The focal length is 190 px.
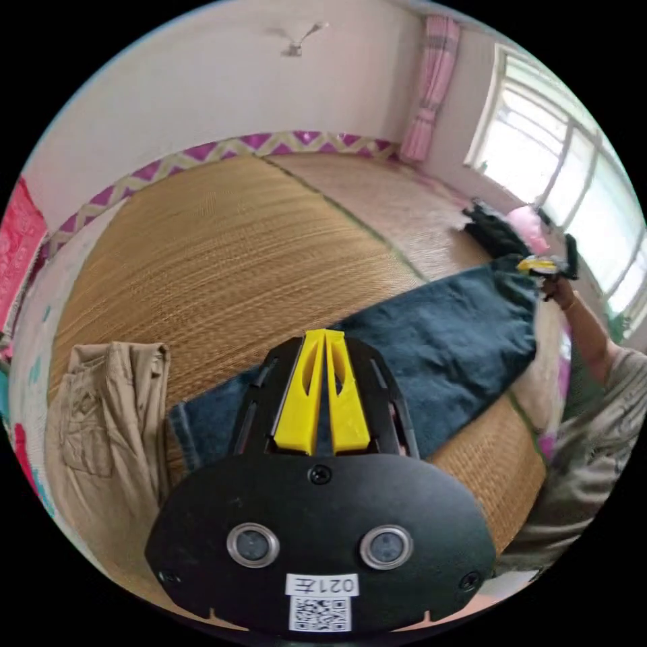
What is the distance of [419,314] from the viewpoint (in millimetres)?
372

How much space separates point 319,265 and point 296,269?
0.055 metres

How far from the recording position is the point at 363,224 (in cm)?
56.9

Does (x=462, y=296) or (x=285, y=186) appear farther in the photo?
(x=285, y=186)

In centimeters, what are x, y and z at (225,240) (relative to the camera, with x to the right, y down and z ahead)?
(-28.1, -24.3, 45.0)

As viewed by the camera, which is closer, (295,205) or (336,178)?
(295,205)

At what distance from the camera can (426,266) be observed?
493 mm

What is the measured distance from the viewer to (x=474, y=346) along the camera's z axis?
1.173 ft

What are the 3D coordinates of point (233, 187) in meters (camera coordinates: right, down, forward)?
(-0.444, -0.670, 0.690)

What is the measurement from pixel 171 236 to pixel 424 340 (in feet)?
2.554

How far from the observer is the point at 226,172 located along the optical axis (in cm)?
84.4

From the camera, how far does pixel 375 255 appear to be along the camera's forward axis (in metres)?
0.474

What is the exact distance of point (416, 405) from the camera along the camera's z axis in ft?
0.881

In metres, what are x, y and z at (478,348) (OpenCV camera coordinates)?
(0.352, 0.048, 0.356)

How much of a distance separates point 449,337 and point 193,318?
52.5 centimetres

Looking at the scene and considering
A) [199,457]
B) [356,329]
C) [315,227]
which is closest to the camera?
[199,457]

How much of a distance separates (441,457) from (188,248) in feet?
2.462

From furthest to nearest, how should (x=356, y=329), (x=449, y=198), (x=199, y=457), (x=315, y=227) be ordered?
(x=449, y=198), (x=315, y=227), (x=356, y=329), (x=199, y=457)

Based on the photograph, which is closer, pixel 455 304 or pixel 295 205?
pixel 455 304

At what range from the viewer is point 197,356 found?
0.280 m

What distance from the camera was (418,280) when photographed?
17.60 inches

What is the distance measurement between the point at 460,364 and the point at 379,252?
35.0cm

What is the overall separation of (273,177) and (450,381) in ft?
3.693
